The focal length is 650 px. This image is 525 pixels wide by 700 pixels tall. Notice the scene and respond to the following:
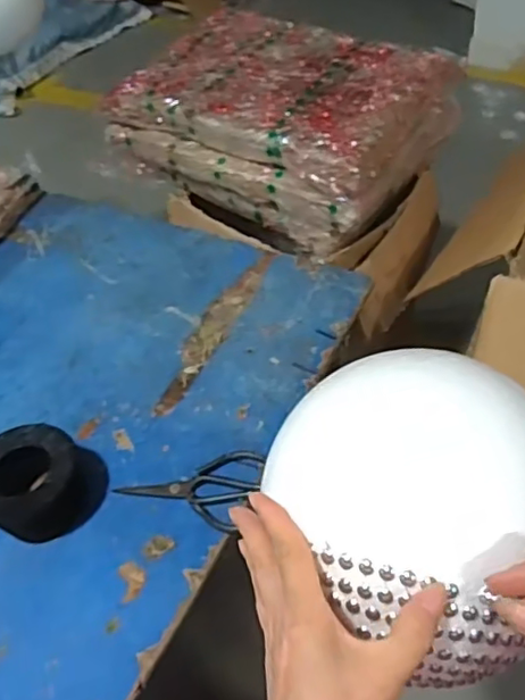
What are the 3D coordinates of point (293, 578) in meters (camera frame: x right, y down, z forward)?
(0.016, 0.112, 0.320)

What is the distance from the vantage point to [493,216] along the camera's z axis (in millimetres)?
1106

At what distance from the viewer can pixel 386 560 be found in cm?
31.7

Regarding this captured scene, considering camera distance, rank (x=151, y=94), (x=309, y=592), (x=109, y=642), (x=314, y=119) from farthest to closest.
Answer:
(x=151, y=94), (x=314, y=119), (x=109, y=642), (x=309, y=592)

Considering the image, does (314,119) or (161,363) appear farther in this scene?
(314,119)

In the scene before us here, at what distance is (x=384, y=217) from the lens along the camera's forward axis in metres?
1.113

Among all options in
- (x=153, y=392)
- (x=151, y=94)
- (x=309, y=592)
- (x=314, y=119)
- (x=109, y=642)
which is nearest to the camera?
(x=309, y=592)

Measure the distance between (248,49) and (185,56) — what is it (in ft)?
0.388

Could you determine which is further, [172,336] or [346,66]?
[346,66]

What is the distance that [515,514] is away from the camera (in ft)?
1.044

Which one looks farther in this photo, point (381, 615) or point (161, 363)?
point (161, 363)

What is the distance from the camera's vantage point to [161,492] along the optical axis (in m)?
0.772

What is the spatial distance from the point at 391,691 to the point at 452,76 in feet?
3.572

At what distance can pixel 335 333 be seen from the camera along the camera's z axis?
34.93 inches

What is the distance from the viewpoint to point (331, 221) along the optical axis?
1.013 m

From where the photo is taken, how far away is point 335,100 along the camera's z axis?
3.475 feet

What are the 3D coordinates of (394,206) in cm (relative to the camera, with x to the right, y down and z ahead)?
(23.2, -25.2, 112.0)

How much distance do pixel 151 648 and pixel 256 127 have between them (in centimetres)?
75.9

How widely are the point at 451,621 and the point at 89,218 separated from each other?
99.7 cm

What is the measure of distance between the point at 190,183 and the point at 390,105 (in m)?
0.394

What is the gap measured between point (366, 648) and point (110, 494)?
0.537m

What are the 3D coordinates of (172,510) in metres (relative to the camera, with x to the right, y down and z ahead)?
(-0.102, 0.184, 0.759)

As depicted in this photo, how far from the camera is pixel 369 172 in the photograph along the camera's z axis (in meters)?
0.978
